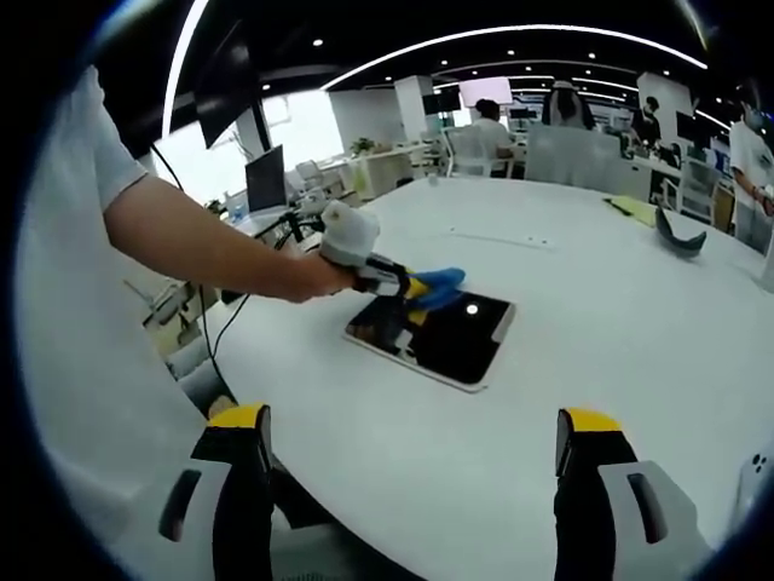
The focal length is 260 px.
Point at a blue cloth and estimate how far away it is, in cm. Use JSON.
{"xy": [442, 281], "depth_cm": 40.7}
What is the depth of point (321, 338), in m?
0.398
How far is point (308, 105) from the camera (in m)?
3.884
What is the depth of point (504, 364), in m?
0.288
